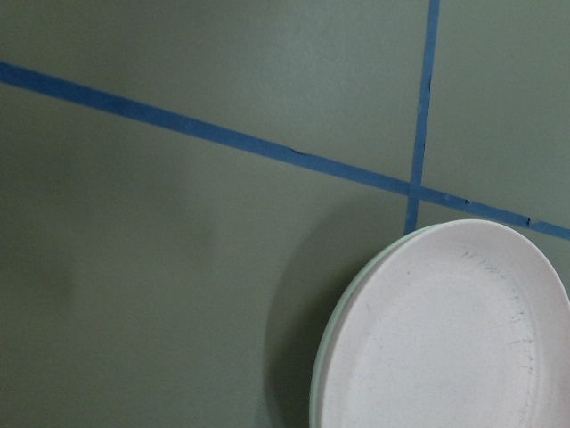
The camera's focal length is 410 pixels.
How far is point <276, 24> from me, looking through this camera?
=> Close to 24.3 centimeters.
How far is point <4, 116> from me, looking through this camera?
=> Close to 18.8 centimeters.
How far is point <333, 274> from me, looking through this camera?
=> Close to 25.4 centimeters.
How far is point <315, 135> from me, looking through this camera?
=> Close to 25.2 centimeters.
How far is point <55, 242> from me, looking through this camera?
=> Close to 19.5 centimeters.
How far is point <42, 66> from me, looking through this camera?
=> Close to 19.4 centimeters.
